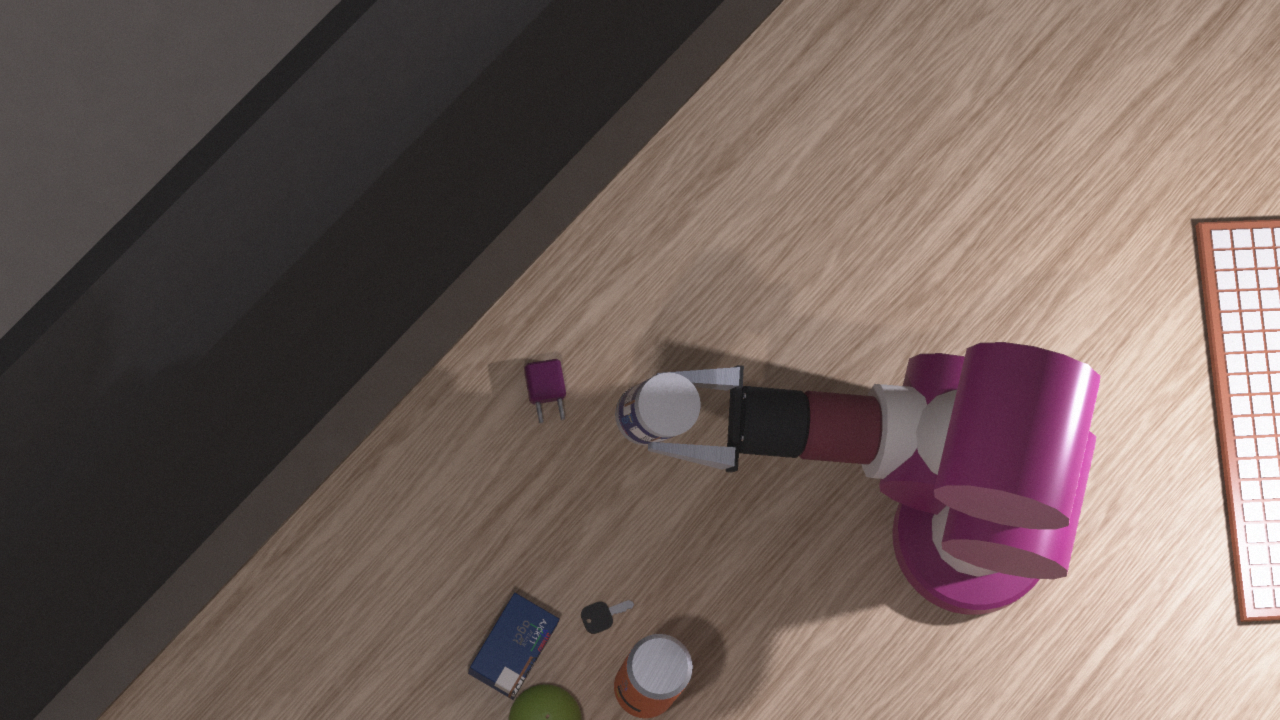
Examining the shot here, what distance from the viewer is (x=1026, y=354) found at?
212.3 cm

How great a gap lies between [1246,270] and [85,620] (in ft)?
4.15

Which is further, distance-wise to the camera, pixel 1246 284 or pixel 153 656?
pixel 153 656

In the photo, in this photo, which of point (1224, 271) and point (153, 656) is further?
point (153, 656)

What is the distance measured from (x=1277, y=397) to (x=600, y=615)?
0.63 m

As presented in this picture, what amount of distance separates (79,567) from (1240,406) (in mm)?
1121

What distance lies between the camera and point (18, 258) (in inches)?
131.22

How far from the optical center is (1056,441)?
6.930 ft

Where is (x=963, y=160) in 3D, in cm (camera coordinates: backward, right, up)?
(-259.4, 28.9, 17.8)

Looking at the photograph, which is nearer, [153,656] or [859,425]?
[859,425]

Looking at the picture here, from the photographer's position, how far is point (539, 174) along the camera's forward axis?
3321 mm

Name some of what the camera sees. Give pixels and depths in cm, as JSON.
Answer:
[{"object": "can", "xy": [652, 676], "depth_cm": 232.2}, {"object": "bottle", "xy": [657, 409], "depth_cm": 230.0}]

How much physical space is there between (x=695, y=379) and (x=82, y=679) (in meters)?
1.14

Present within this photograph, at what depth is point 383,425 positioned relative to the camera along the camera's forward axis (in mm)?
2488

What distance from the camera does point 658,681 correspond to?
2322 millimetres

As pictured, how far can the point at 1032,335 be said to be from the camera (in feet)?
8.40

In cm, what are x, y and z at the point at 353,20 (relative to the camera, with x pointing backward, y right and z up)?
(-220.6, -21.8, 25.8)

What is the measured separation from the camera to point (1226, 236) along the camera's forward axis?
258.1cm
